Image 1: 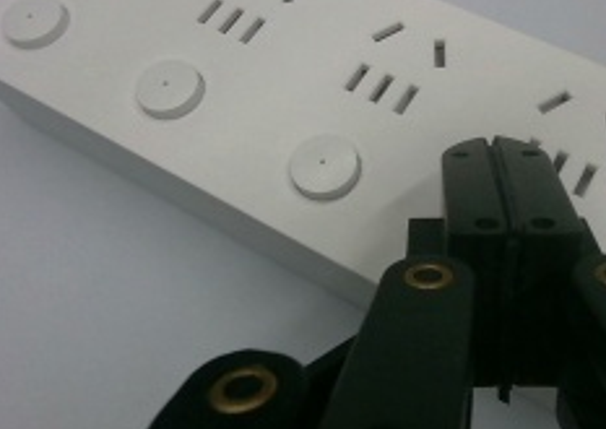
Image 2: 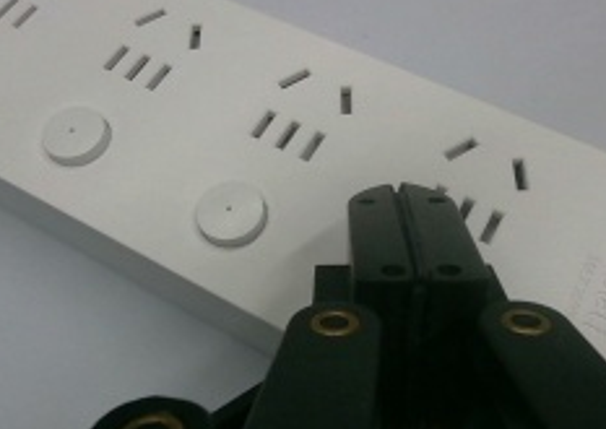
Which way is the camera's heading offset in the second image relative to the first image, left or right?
right
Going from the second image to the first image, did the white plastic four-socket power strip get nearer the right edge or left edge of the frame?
right edge
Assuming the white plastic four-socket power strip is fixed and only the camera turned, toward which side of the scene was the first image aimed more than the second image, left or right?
left
